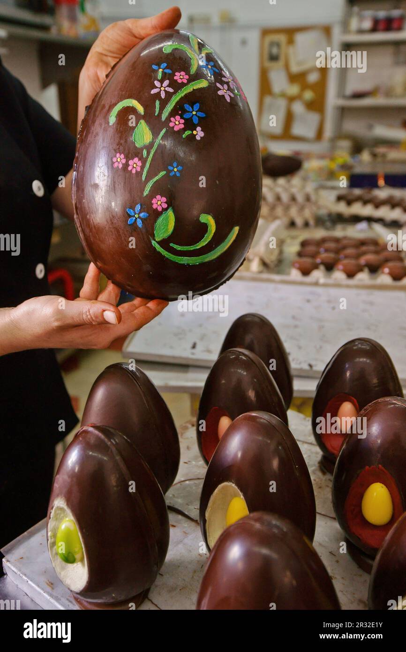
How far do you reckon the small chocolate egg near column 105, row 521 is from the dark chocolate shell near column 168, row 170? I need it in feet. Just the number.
1.3

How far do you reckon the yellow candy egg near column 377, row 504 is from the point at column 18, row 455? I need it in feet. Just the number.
1.9

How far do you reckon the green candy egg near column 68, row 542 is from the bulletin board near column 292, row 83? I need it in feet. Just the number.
14.7

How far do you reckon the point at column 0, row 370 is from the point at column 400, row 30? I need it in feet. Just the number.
12.1

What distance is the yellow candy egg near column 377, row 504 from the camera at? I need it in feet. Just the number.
3.1

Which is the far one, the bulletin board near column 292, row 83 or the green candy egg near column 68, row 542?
bulletin board

